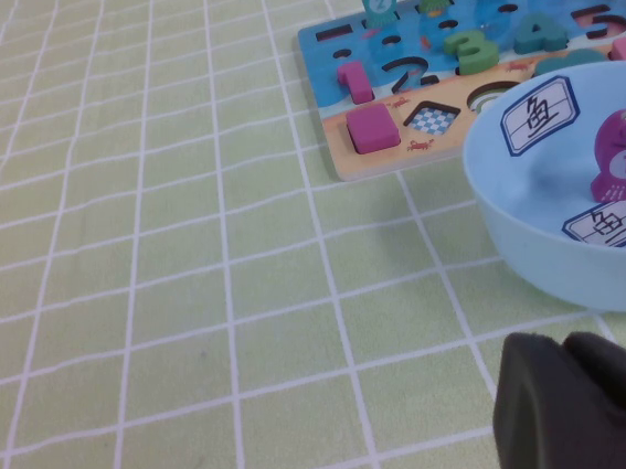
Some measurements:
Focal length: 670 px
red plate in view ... no
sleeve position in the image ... not in the image
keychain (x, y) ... no keychain in this image
